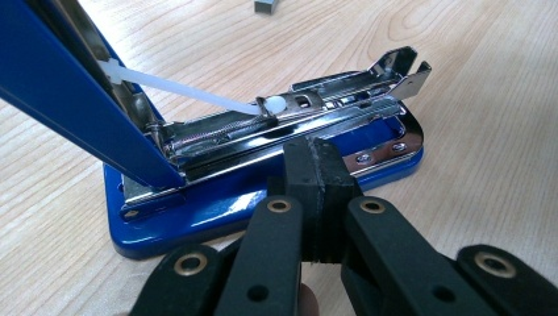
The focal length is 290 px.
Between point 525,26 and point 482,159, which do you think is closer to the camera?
point 482,159

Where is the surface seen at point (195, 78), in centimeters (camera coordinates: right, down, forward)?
(-4.6, -4.4, 15.7)

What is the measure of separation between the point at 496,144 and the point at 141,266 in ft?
0.57

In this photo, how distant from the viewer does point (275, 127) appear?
10.6 cm

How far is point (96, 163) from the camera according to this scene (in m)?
0.12

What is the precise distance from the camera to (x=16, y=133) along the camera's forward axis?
129mm

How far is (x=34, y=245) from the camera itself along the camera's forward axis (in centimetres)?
10.3

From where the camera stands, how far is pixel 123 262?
0.10 metres

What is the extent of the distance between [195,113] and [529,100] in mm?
190

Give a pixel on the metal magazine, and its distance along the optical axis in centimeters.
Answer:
(309, 112), 11.2 centimeters

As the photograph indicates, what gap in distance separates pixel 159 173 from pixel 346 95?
0.08m

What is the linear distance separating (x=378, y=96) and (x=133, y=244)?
0.11 metres

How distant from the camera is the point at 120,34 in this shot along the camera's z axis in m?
0.17

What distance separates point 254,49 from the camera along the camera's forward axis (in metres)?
0.17

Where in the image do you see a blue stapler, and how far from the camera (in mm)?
(192,213), 103 mm

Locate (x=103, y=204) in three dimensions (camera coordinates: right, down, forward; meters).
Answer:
(-0.070, 0.019, 0.113)

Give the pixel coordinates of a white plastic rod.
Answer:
(184, 92)

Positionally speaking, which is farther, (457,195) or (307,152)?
(457,195)

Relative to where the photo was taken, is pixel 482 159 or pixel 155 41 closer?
pixel 482 159

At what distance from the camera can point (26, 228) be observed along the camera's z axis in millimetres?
106
